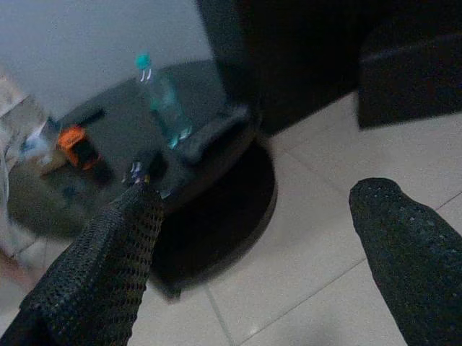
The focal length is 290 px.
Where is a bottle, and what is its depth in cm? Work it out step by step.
Pixel: (157, 89)
Edges: (148, 105), (176, 91)
Size in the image = √((176 − 148)² + (105 − 91)²) = 31 px
True size ≈ 7.1 cm
Distance = focal length × true size ÷ size in the image = 290 × 7.1 ÷ 31 = 66.4 cm
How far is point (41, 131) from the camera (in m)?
0.81
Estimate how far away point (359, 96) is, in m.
1.07
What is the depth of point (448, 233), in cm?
6.4
